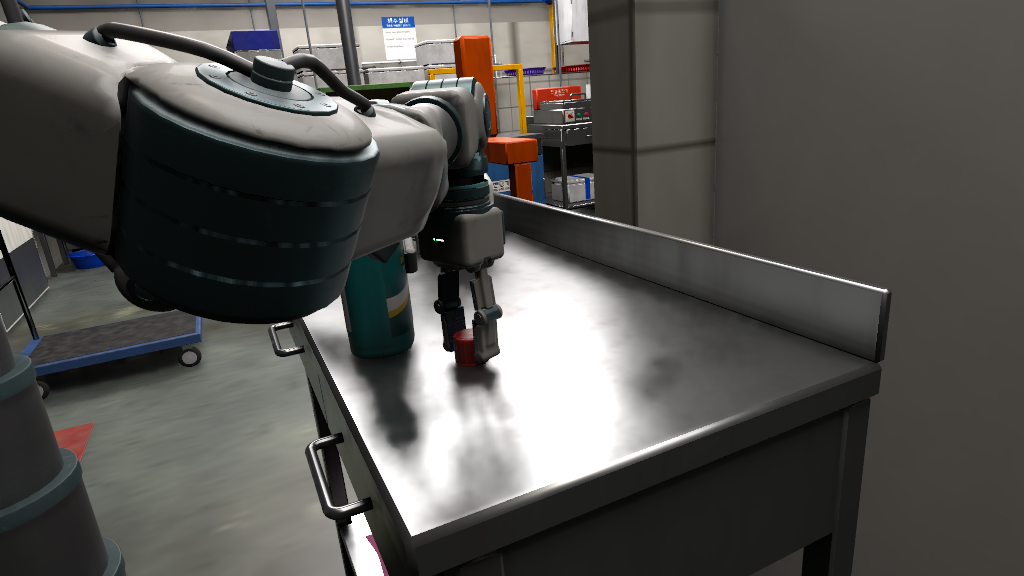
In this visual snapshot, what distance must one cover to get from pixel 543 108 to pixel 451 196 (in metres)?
4.933

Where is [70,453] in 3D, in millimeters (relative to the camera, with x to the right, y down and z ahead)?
(-471, 177, 650)

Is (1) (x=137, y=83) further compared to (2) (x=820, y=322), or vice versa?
(2) (x=820, y=322)

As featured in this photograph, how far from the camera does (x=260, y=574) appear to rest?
1531mm

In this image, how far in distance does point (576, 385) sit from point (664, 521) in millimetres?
135

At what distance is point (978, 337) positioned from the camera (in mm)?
673

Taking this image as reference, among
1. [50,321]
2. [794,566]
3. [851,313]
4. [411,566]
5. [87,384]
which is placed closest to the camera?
[411,566]

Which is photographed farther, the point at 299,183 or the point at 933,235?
the point at 933,235

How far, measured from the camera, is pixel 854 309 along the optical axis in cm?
55.5

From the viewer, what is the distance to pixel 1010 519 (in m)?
0.681

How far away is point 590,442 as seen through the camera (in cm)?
46.3

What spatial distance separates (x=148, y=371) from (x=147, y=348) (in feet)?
0.598

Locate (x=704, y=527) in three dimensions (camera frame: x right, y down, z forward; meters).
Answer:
(0.160, 0.199, 0.506)

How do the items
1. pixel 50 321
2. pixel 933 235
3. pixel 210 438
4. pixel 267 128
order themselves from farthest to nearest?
1. pixel 50 321
2. pixel 210 438
3. pixel 933 235
4. pixel 267 128

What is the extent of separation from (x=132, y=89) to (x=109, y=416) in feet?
8.942

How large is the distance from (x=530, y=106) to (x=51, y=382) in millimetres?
4071

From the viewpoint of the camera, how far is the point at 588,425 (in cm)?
48.6

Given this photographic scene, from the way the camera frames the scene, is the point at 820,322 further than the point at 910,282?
No

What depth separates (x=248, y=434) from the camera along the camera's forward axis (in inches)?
87.11

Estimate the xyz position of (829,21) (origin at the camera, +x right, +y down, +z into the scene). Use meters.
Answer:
(0.394, -0.331, 0.755)

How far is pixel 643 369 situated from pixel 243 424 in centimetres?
210.0

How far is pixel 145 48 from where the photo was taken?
0.866 ft

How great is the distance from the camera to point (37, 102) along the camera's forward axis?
0.220 m
